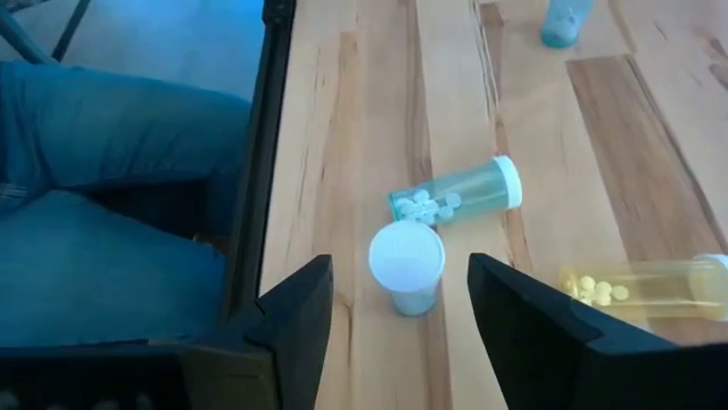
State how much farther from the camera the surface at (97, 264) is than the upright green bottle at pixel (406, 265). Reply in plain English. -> By about 13.5 in.
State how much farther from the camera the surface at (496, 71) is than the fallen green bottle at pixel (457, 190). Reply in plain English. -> By about 1.8 in.
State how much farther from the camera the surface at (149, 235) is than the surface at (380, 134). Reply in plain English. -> By about 11.1 in.
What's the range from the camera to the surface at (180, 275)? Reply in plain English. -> 18.8 in.
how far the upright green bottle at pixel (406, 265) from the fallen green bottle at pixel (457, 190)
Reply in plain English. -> Straight line: 2.9 in.
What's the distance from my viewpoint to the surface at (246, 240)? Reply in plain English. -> It's 8.1 in away.
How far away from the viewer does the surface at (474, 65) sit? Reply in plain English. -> I'd estimate 9.3 in.
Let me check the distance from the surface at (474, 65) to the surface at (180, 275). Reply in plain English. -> My estimate is 17.1 in.
